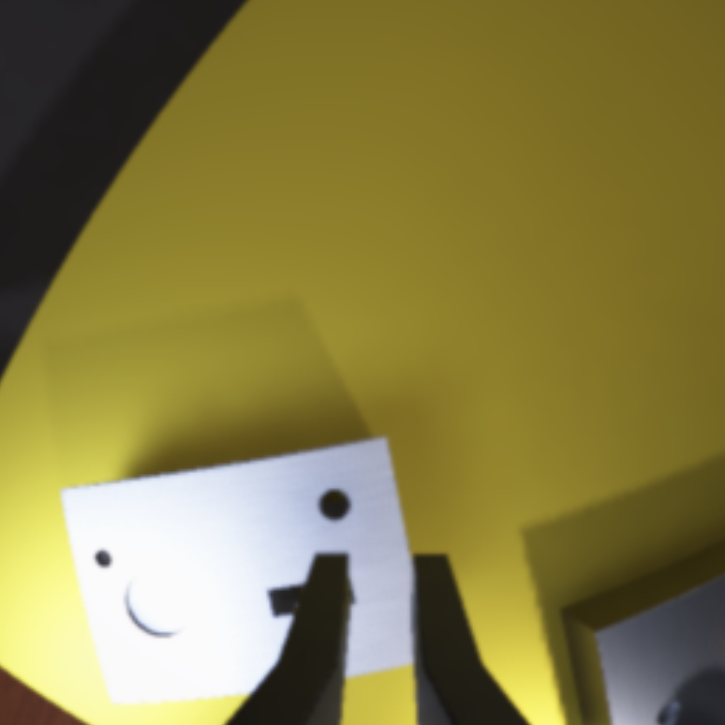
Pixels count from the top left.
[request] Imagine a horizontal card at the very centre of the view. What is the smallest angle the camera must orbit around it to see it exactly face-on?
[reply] 8°
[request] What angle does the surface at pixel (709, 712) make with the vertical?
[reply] 90°
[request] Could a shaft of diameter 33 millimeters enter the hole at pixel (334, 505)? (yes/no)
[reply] no
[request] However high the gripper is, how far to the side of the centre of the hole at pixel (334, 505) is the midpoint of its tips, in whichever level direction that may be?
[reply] 8 millimeters
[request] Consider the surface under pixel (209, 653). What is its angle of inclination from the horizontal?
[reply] 0°
